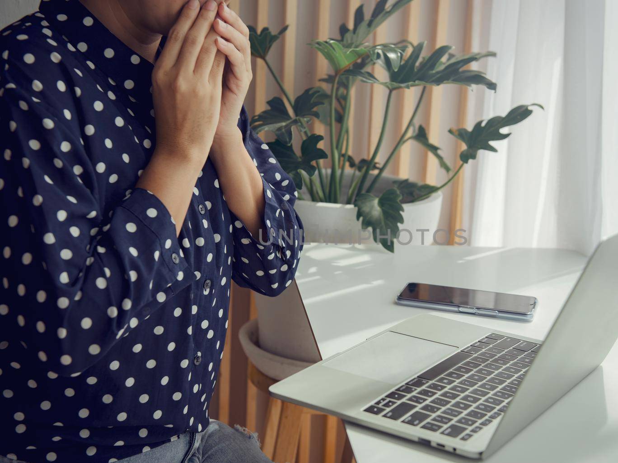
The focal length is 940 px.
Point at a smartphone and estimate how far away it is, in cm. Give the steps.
Position in the image: (468, 301)
Opposite edges: (397, 295), (534, 310)
Apparent span = √((534 − 397)² + (310 − 295)²) = 138 px
True span ≈ 15.4 cm
Depth = focal length × true span / apparent span = 940 × 15.4 / 138 = 104.9 cm
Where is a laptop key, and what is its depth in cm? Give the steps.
Position in the image: (444, 366)
Opposite edges: (420, 377), (468, 354)
Apparent span = √((468 − 420)² + (377 − 354)²) = 53 px
True span ≈ 4.9 cm
Depth = focal length × true span / apparent span = 940 × 4.9 / 53 = 86.9 cm
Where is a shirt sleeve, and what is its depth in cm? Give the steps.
Position in the image: (277, 227)
Opposite edges: (245, 108), (271, 296)
Apparent span = √((271 − 245)² + (296 − 108)²) = 190 px
True span ≈ 20.6 cm
Depth = focal length × true span / apparent span = 940 × 20.6 / 190 = 101.9 cm
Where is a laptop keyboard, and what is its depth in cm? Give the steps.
Position in the image: (462, 388)
Opposite edges: (365, 411), (538, 348)
Apparent span = √((538 − 365)² + (411 − 348)²) = 184 px
True span ≈ 15.7 cm
Depth = focal length × true span / apparent span = 940 × 15.7 / 184 = 80.2 cm
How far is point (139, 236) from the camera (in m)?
0.789
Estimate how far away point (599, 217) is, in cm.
127.5
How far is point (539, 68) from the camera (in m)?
1.462
